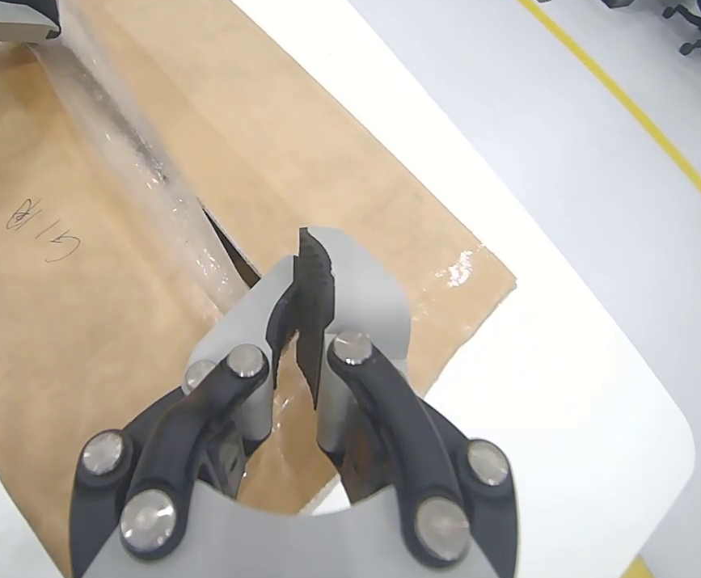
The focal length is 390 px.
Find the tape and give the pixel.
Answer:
(124, 129)

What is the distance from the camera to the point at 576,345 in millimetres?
436

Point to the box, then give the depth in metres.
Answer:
(2,153), 0.161 metres

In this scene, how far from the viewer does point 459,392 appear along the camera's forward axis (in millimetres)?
379

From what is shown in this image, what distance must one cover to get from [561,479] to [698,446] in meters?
1.331

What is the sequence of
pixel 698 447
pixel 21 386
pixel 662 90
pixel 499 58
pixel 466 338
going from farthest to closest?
pixel 662 90 → pixel 499 58 → pixel 698 447 → pixel 466 338 → pixel 21 386

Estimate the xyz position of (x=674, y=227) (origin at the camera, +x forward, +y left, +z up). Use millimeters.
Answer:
(1620, -1285, 239)

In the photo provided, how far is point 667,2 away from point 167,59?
361.7cm

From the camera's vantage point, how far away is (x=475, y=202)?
46.4 cm

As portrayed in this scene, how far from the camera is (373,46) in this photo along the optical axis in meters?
0.514

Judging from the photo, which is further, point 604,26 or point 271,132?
point 604,26

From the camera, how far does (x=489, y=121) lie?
1483 mm

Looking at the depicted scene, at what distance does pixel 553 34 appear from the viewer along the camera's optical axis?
1861mm

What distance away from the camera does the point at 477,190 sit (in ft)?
1.548

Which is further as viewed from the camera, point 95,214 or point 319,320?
point 95,214

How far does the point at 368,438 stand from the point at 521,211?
1.505 feet

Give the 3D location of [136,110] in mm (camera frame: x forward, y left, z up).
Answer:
(188, 116, 95)

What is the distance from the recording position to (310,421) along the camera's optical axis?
0.538 feet

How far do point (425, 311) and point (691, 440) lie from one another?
0.438m
